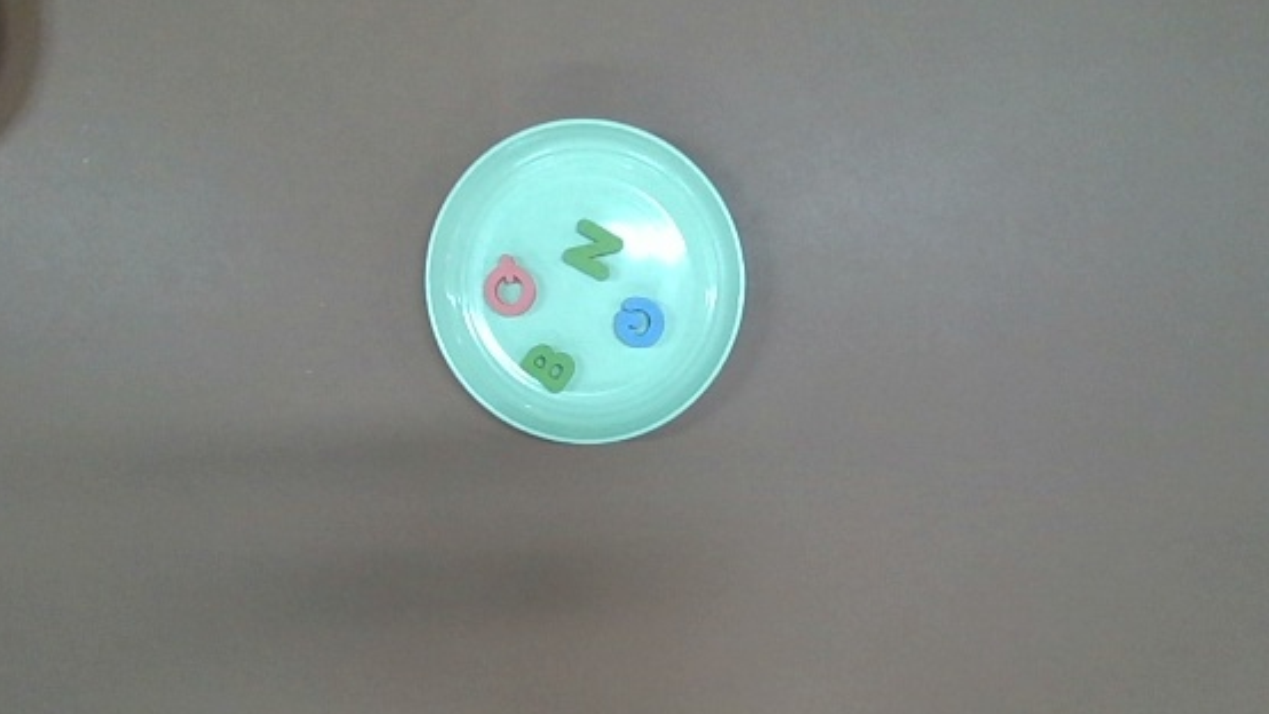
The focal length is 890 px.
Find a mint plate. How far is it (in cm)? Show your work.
Location: (679, 225)
Endpoints: (585, 120), (585, 445)
Size in the image = 445 - 120 = 325 px
Real size: about 20.0 cm
Depth = focal length * real size / size in the image = 890 * 20.0 / 325 = 54.8 cm
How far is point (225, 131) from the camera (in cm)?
56.2
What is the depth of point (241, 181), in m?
0.568
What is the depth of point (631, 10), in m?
0.544
